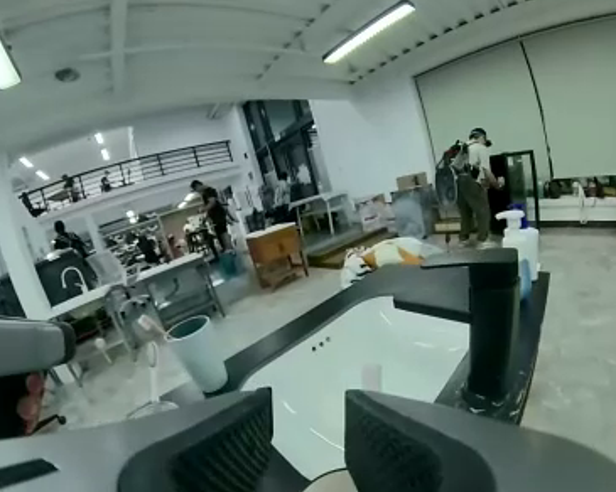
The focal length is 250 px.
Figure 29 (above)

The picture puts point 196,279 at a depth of 304 cm.
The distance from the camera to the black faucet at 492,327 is 22 cm.
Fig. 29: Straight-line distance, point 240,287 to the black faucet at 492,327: 348 cm.
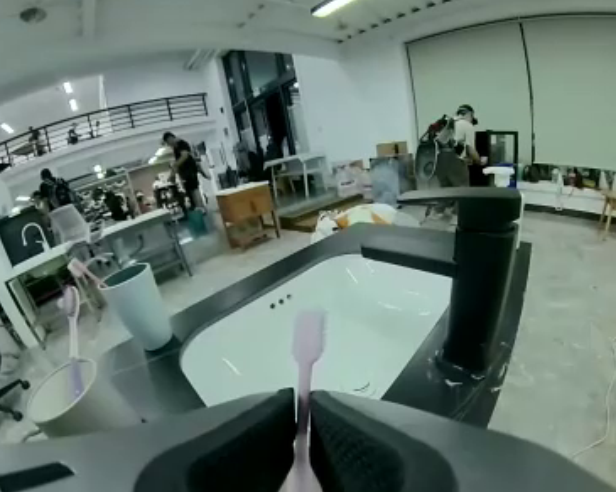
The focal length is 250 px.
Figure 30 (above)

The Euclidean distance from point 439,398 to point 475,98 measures 428 cm.
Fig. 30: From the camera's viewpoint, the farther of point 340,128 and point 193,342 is point 340,128.
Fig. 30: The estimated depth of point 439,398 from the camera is 21 cm.
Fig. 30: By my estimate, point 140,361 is 32 cm from the camera.
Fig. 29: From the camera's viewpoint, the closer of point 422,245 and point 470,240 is point 422,245.
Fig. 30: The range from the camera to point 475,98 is 305 cm.
